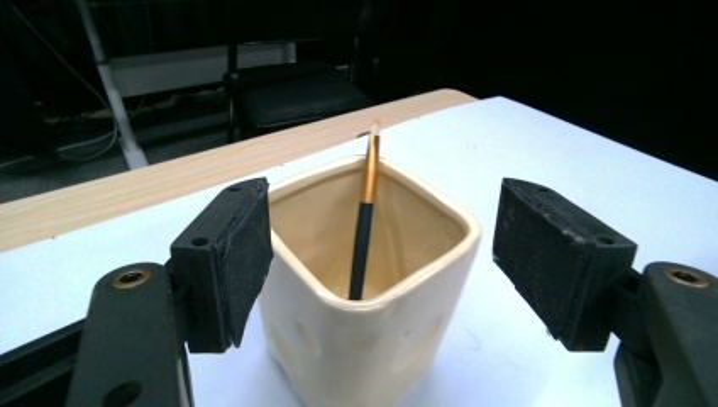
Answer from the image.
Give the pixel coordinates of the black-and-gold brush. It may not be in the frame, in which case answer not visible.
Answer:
(364, 223)
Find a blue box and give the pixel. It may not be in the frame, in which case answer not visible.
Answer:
not visible
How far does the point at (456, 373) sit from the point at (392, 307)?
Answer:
123 mm
